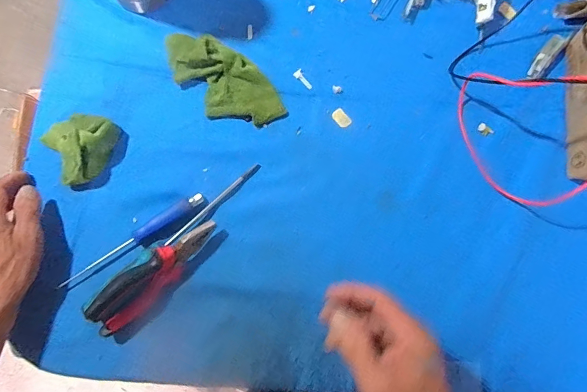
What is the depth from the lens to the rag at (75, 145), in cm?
46.1
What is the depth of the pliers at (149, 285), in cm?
41.9
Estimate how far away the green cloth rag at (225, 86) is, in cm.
48.9
